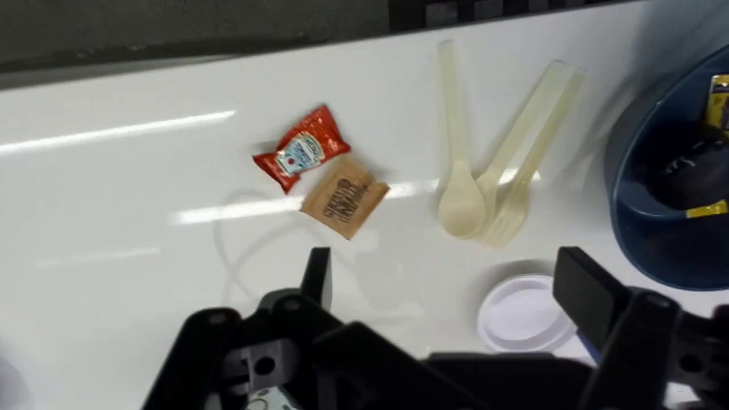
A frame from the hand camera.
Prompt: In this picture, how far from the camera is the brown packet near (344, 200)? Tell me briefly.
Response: It's roughly 332 mm from the lens.

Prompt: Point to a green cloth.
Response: The camera can't see the green cloth from here.

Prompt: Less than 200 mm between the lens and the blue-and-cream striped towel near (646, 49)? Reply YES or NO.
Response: I can't tell, because I don't see any blue-and-cream striped towel.

